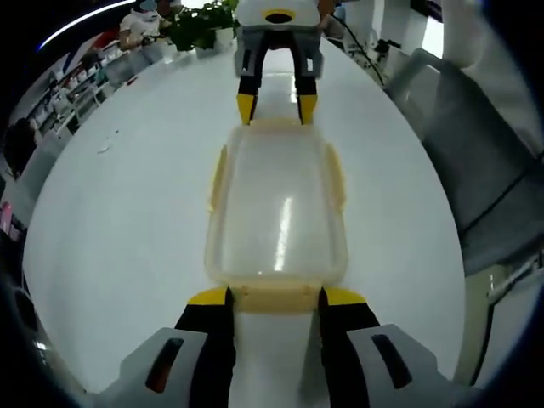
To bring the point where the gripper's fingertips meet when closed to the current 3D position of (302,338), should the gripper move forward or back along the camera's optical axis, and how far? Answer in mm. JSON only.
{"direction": "back", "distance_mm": 19}

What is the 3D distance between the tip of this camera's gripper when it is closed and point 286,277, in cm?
1.0

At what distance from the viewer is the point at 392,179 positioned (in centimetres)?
17.6

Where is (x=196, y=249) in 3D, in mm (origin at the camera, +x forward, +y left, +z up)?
(140, 68, -37)

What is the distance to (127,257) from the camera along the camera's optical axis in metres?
0.131

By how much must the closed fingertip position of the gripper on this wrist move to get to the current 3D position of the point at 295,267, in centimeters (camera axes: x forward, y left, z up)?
(0.6, -1.7, 0.4)

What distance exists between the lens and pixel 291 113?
0.234 m

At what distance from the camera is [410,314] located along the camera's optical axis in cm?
10.4

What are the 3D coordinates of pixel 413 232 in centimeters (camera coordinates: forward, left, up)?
(14.3, -13.9, -2.7)

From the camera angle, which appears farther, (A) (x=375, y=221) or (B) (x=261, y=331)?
(A) (x=375, y=221)

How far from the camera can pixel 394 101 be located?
1.028 ft

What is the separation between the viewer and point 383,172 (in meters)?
0.180

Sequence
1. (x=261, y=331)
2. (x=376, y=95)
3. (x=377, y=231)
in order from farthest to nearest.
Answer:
(x=376, y=95) → (x=377, y=231) → (x=261, y=331)

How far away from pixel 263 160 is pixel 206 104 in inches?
7.36

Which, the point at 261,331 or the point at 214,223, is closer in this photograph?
the point at 261,331

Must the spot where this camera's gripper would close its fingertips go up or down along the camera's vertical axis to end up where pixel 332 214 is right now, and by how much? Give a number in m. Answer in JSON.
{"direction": "up", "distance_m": 0.042}

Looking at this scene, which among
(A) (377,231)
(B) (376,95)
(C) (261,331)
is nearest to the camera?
(C) (261,331)

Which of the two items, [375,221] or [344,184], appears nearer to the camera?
[375,221]

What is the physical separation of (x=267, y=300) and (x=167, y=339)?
7.5 centimetres

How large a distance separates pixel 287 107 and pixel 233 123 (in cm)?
8.6

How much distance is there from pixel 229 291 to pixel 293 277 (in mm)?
49

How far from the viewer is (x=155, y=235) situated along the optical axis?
14.5 cm

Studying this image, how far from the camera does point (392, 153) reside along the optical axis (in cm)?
19.8

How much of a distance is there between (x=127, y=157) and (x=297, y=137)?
262 mm

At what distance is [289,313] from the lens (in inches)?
4.44

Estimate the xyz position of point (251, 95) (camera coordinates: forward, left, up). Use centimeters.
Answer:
(17.9, 2.9, 12.6)

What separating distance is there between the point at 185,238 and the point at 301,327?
0.121 m
